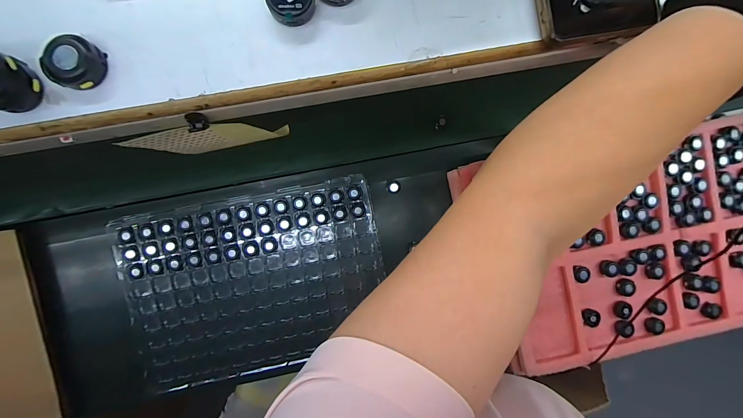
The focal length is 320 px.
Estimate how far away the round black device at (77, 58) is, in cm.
18.9
